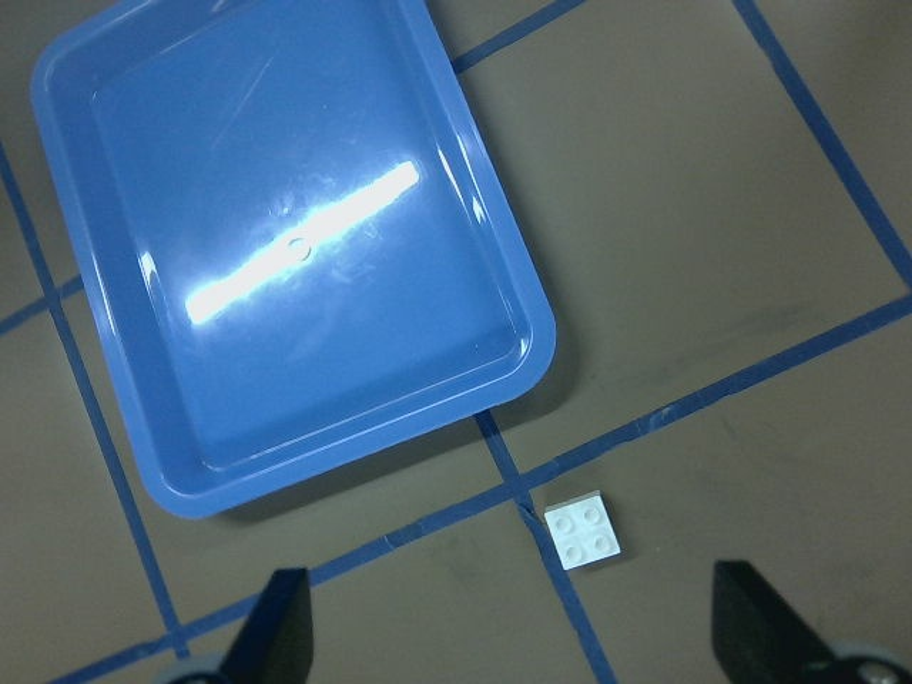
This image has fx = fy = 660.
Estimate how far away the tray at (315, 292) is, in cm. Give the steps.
Real size ≈ 26.2 cm
Opposite edges: (86, 288), (480, 141)
Apparent size = √((480 − 86)² + (288 − 141)²) = 421 px
Distance = focal length × real size / apparent size = 660 × 26.2 / 421 = 41.1 cm
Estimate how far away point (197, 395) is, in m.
0.429
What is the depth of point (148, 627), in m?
0.424
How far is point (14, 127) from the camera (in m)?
0.478
